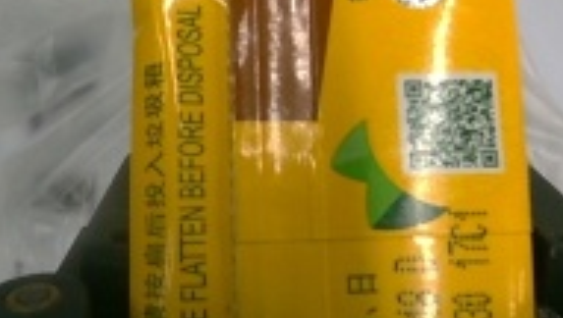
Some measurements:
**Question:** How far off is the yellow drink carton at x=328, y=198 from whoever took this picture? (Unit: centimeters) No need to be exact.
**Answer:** about 7 centimeters

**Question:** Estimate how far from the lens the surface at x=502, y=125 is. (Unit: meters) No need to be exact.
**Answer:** about 0.07 meters

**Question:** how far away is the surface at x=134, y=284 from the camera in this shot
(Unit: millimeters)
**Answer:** about 72 millimeters

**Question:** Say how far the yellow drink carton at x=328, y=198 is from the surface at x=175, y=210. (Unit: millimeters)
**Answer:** about 17 millimeters

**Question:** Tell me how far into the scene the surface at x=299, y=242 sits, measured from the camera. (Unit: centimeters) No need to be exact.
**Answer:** about 7 centimeters

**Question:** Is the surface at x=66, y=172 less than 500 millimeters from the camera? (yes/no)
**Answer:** yes

